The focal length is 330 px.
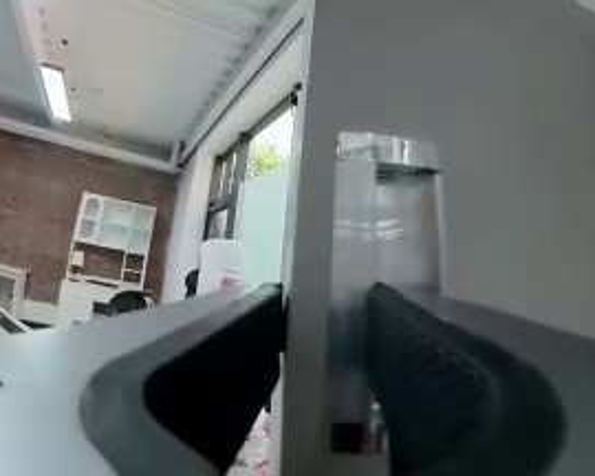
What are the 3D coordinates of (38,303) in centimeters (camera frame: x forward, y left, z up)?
(391.0, 327.5, -103.1)

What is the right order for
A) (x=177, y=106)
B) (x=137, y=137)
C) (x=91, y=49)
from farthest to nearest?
(x=137, y=137) > (x=177, y=106) > (x=91, y=49)

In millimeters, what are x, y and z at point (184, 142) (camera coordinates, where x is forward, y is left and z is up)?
(4590, 1669, 1313)

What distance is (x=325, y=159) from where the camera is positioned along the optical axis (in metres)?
0.112

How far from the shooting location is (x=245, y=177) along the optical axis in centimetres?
336.5

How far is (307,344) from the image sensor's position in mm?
116

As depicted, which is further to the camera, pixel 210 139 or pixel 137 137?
pixel 137 137

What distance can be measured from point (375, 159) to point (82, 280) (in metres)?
4.922

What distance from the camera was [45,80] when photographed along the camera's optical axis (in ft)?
7.947

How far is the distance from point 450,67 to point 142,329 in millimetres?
140

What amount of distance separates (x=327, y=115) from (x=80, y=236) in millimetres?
4970

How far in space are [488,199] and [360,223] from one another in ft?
0.176

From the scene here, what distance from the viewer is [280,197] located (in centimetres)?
253.6

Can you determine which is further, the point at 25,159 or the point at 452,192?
the point at 25,159

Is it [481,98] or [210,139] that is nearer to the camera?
[481,98]

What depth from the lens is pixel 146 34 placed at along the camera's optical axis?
224.0cm

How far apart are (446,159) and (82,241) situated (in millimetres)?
4989

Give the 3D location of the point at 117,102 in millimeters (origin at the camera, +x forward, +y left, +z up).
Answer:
(3482, 2174, 1469)

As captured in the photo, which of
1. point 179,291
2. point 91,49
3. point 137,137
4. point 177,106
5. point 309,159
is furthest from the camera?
point 137,137

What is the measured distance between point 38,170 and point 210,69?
3.106 metres

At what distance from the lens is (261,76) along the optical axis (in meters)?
2.332

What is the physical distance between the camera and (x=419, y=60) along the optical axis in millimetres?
114

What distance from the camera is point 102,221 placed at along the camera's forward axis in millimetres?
4301
